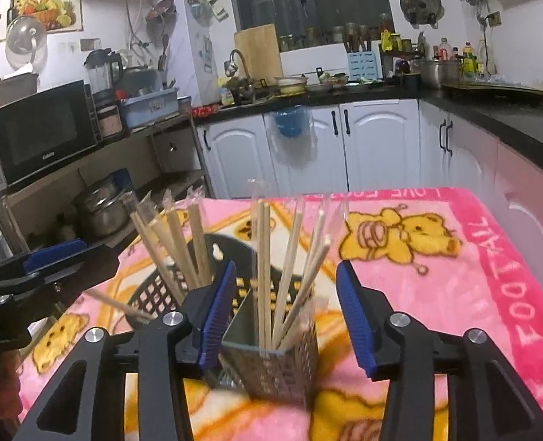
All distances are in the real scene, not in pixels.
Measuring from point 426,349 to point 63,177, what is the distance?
149.6 centimetres

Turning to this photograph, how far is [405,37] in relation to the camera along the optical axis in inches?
52.51

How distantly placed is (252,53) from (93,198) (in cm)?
144.8

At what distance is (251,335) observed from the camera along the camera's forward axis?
244mm

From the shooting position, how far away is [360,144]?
1.314 meters

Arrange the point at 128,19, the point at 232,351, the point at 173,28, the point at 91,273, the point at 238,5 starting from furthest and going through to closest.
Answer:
1. the point at 238,5
2. the point at 173,28
3. the point at 128,19
4. the point at 232,351
5. the point at 91,273

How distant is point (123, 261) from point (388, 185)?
131.5 centimetres

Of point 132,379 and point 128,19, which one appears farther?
point 128,19

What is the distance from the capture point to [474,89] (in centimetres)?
63.2

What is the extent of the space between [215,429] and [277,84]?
1747 mm

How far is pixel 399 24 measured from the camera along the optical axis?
1309 mm

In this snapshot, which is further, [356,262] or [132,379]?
[356,262]

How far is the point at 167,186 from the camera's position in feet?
4.830

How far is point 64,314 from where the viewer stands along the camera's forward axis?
401 mm

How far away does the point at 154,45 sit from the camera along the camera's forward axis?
4.920 feet

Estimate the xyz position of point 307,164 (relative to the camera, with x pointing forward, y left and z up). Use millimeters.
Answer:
(1465, -195, 307)

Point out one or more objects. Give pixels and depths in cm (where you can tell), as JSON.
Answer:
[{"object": "microwave", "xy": [45, 130]}, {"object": "caddy", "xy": [275, 356], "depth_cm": 18.5}]

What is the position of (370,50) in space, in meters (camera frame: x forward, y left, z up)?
(1.472, -0.655, 1.128)
